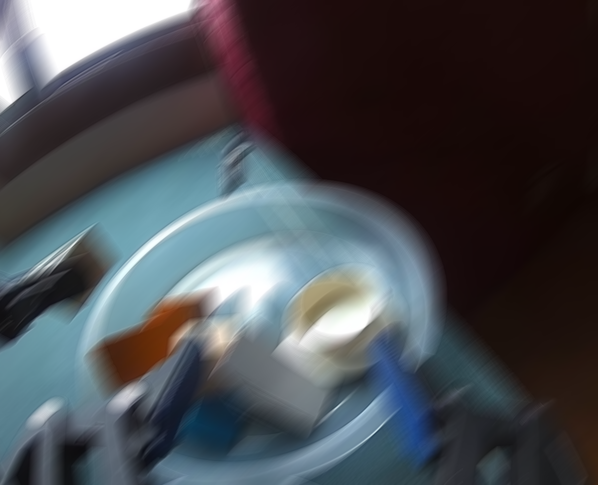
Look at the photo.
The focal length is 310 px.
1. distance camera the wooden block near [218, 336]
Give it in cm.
15.0
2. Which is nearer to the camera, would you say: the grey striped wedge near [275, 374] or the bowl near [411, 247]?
grey striped wedge
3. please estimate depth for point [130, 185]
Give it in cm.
48.0
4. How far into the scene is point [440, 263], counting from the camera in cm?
69.2
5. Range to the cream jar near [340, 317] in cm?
17.2
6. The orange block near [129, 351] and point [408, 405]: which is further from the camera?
orange block near [129, 351]
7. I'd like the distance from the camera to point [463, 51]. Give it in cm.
45.5
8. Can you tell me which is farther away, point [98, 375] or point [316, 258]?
point [316, 258]
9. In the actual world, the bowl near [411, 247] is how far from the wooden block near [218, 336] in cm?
11.9
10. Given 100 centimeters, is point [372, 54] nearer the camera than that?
yes
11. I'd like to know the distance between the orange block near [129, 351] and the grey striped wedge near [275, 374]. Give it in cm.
9.0
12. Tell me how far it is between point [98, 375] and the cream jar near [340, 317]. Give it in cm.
15.4
